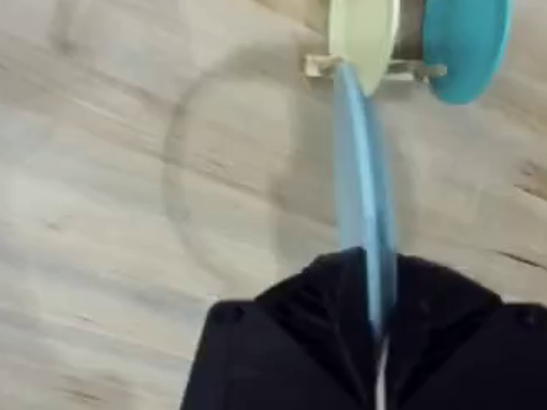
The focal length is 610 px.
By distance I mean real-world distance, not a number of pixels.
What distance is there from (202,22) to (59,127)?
0.419ft

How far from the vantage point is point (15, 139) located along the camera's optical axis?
1.542 feet

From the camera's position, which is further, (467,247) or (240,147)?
(467,247)

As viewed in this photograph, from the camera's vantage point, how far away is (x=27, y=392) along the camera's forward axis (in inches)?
19.97

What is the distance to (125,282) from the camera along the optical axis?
497 millimetres

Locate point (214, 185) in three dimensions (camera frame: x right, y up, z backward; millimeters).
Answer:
(-44, 15, -488)

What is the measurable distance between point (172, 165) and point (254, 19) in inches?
4.96

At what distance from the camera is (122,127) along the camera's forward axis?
474mm

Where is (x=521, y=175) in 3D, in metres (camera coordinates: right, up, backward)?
(0.215, 0.026, -0.508)

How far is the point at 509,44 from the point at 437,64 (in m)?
0.087

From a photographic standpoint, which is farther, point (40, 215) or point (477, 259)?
point (477, 259)

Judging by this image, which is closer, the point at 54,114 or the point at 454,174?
the point at 54,114

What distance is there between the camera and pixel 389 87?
0.484 meters

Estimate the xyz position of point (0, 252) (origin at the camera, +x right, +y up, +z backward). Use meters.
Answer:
(-0.196, -0.036, -0.484)

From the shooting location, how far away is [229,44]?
18.44 inches

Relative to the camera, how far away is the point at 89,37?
461 millimetres

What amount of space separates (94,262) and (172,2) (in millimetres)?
202

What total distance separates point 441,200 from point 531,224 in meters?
0.090

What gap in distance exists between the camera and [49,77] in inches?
18.25

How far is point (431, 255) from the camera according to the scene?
0.515 m

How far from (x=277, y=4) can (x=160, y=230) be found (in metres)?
0.194
